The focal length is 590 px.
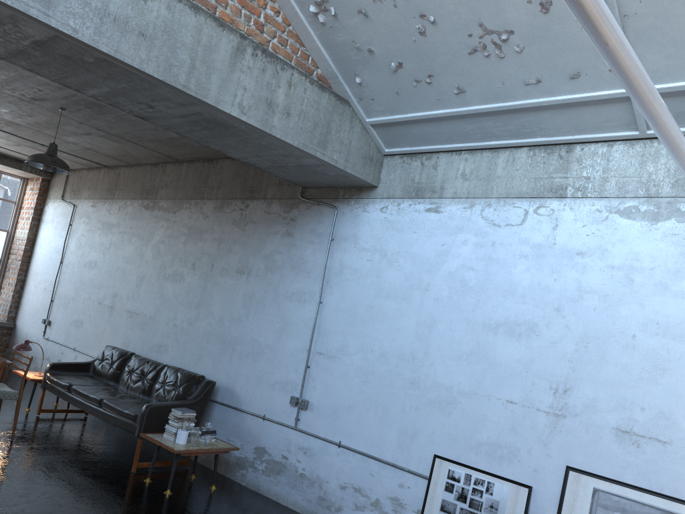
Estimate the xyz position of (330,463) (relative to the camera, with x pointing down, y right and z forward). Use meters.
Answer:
(2.05, -0.12, 5.89)

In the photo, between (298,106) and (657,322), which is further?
(298,106)

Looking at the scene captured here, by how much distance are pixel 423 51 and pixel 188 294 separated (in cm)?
469

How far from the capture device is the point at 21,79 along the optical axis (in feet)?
21.0

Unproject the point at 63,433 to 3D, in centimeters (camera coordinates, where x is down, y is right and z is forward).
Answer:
(218, -346, 734)

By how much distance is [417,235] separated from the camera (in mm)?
5782

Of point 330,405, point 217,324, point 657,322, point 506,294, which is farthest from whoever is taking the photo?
point 217,324

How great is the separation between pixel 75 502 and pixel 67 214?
700 centimetres

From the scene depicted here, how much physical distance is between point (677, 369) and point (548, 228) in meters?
1.44

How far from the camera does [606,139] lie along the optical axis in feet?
15.6

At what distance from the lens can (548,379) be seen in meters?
4.69

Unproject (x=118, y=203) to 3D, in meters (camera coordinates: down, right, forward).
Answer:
(-0.89, -3.70, 9.79)

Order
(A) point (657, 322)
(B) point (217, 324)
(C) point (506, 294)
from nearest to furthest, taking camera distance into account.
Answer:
(A) point (657, 322), (C) point (506, 294), (B) point (217, 324)

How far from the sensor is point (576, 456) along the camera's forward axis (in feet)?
14.6

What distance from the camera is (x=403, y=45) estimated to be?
495 centimetres

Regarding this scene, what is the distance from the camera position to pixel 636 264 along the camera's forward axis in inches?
175

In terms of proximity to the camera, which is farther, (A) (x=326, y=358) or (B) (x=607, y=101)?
(A) (x=326, y=358)

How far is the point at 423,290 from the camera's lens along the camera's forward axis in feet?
18.4

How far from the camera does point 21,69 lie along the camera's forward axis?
240 inches

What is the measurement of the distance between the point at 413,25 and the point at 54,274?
8.65m

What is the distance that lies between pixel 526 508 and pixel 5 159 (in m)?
10.8

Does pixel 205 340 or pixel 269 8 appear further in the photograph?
pixel 205 340

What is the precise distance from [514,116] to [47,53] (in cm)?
364
